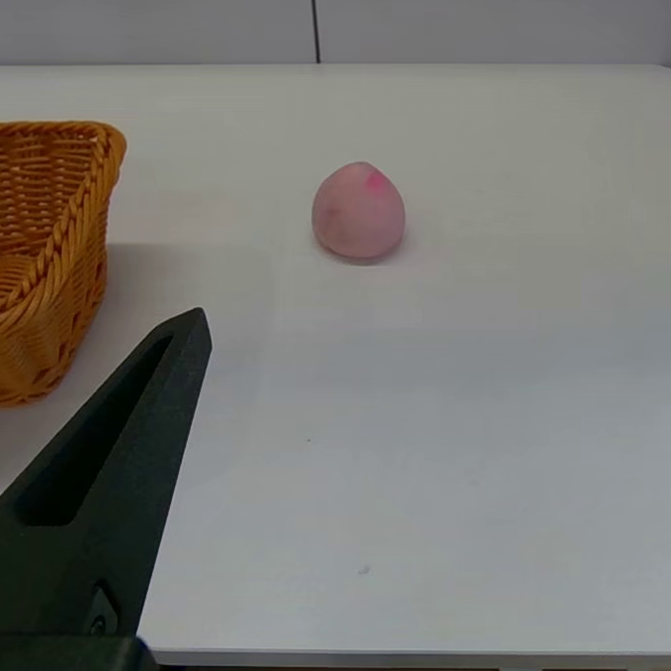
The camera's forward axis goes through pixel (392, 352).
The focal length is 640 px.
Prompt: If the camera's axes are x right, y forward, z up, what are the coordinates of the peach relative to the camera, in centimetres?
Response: (-2.2, 39.4, 8.7)

